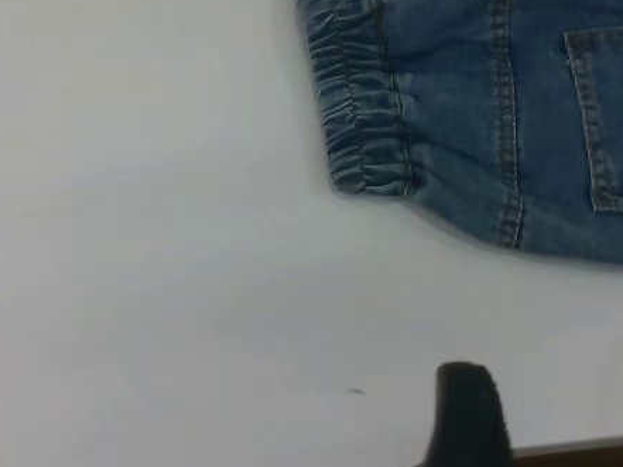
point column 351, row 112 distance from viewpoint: 0.485 m.
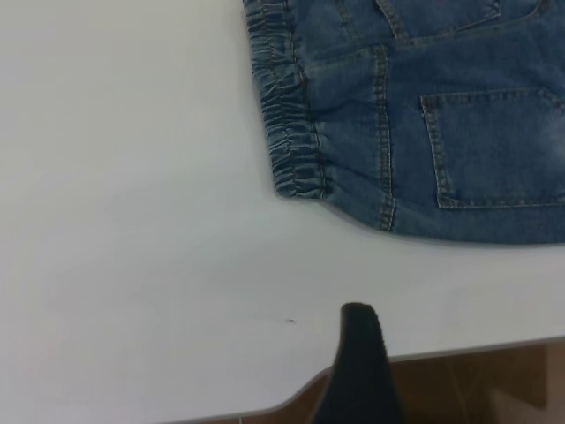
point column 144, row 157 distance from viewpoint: 0.523 m.
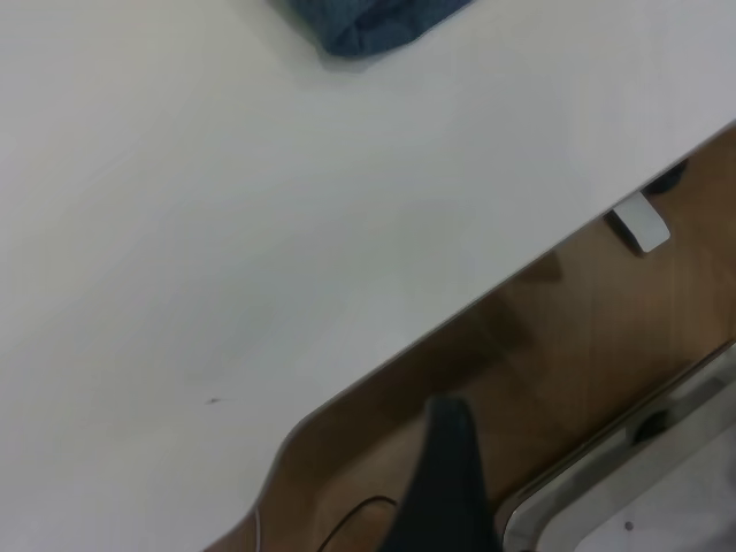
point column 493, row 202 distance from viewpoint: 0.430 m.
